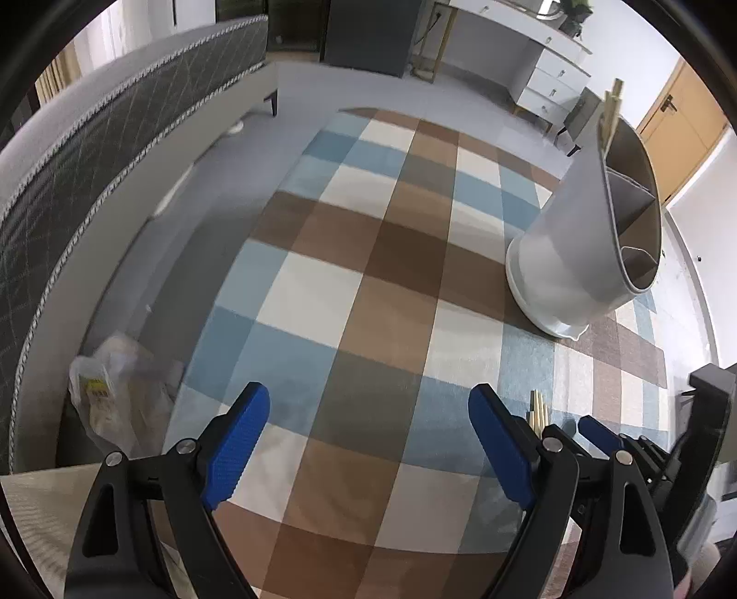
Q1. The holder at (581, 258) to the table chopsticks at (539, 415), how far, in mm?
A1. 127

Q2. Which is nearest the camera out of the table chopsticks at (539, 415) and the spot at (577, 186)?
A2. spot at (577, 186)

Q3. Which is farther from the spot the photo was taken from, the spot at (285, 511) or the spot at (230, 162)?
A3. spot at (230, 162)

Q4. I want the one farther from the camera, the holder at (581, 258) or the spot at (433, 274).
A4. spot at (433, 274)

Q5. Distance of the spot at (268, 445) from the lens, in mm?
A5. 160

